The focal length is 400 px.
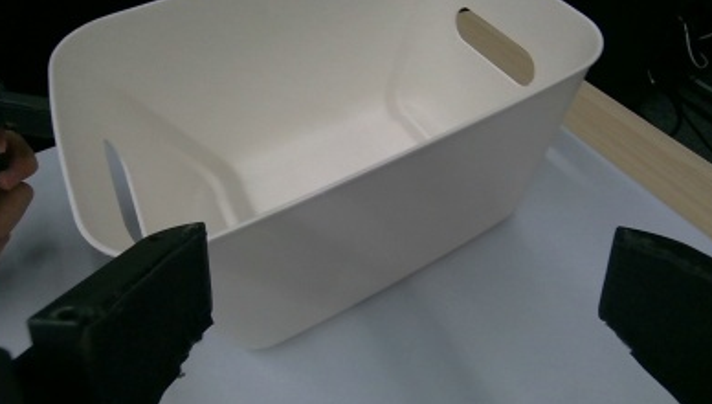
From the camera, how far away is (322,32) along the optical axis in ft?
1.018

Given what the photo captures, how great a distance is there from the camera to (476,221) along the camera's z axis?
26.5 cm

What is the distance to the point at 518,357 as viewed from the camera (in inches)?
9.82

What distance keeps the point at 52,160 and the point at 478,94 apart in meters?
0.394

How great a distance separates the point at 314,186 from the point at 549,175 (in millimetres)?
197

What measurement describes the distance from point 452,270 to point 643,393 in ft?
0.435

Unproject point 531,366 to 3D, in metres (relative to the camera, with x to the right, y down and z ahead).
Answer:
(0.110, 0.103, 0.246)

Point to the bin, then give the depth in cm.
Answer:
(371, 234), 20.1 cm

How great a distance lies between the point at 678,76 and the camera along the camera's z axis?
116.8cm

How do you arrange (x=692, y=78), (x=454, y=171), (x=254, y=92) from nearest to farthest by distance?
(x=454, y=171), (x=254, y=92), (x=692, y=78)

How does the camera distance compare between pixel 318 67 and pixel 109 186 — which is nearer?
pixel 109 186

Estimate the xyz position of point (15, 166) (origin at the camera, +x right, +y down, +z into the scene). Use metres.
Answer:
(-0.208, -0.022, 0.247)

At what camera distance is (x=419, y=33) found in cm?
33.7

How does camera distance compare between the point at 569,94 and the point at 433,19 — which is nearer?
the point at 569,94

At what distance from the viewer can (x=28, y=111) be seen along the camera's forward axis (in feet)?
0.695

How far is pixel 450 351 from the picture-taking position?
0.255 metres

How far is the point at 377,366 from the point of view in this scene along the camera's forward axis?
0.833 ft

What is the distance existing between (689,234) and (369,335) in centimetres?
24.7
